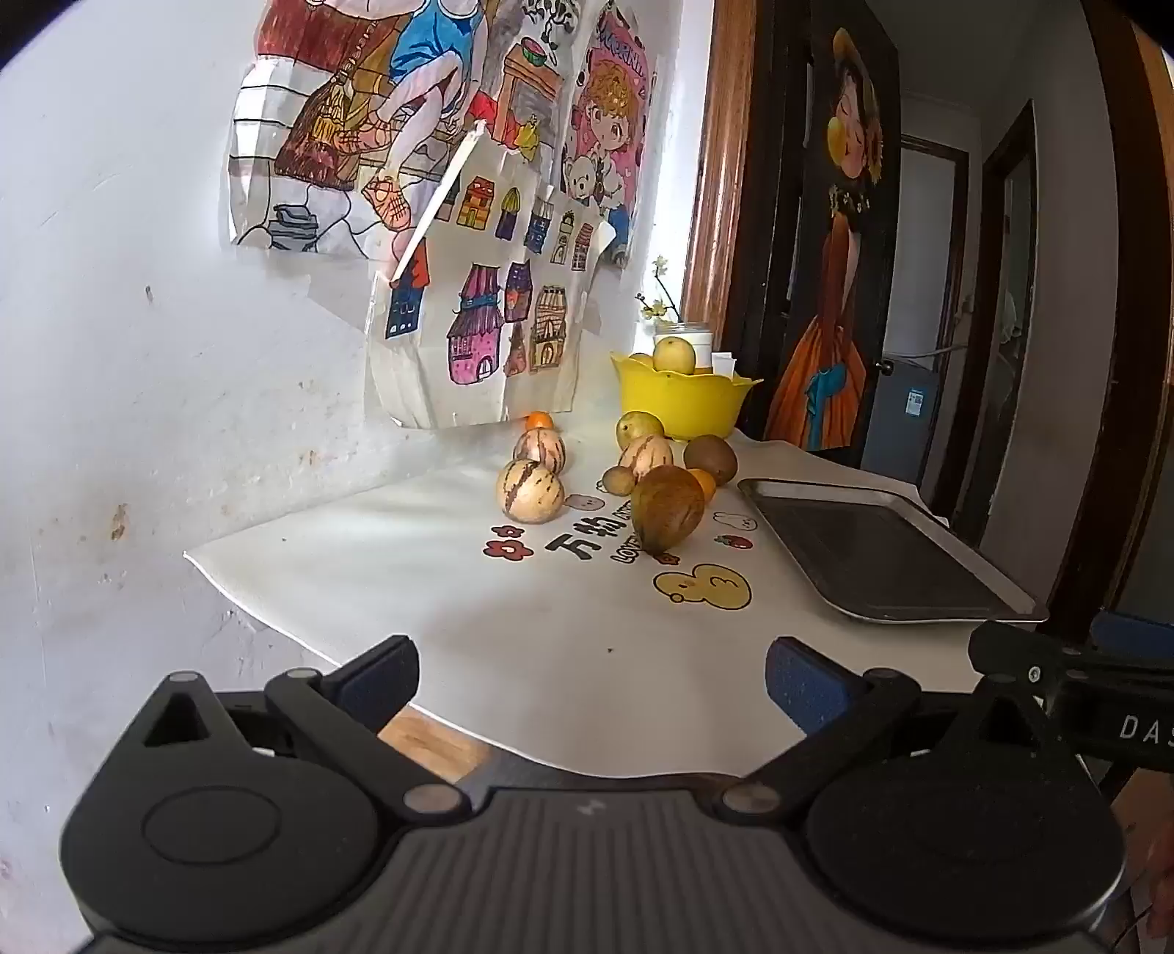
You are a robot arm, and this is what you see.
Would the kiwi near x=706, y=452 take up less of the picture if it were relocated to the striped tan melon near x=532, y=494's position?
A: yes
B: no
B

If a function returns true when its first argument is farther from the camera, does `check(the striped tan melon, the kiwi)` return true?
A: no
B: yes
A

